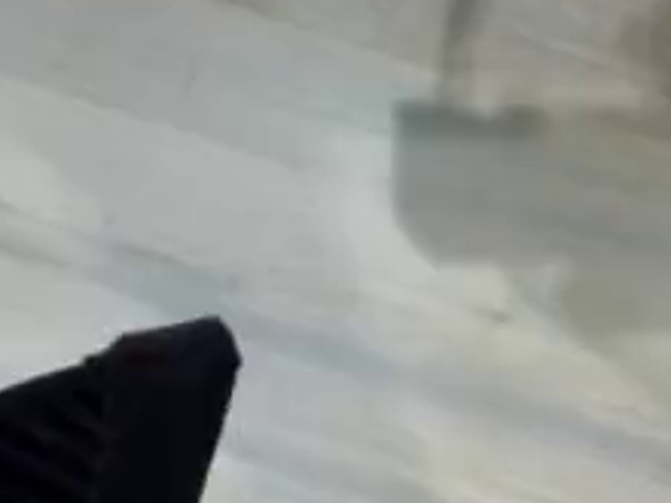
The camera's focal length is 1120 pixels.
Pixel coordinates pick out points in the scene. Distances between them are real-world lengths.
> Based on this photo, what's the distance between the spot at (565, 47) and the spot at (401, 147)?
63 mm.
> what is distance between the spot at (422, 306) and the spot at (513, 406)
48 mm.
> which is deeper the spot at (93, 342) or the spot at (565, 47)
The spot at (93, 342).
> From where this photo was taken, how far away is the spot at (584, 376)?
374 mm.
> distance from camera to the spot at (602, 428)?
378 mm.
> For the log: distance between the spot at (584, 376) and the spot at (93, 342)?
179 mm.
